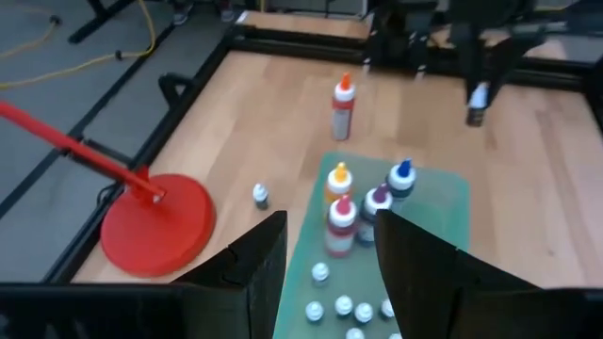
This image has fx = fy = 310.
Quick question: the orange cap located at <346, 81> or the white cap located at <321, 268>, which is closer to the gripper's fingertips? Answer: the white cap
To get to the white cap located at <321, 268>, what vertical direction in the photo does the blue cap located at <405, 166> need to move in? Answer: down
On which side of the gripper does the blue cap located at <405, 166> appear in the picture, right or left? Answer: right
